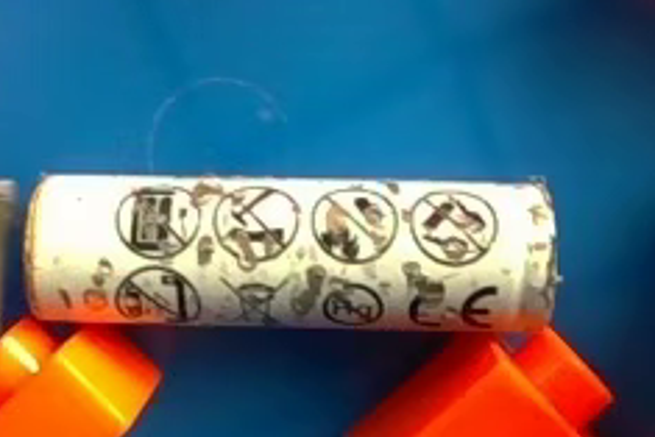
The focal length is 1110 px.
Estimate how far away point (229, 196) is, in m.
0.099
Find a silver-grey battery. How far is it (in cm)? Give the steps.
Position in the image: (288, 257)
Edges: (23, 248), (555, 257)
Apparent size = √((555 - 23)² + (257 - 248)²) = 532 px
Actual size ≈ 4.7 cm
Distance from the camera = focal length · actual size / apparent size = 1110 · 4.7 / 532 = 9.8 cm
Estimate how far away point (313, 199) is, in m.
0.099
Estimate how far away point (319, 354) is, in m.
0.110
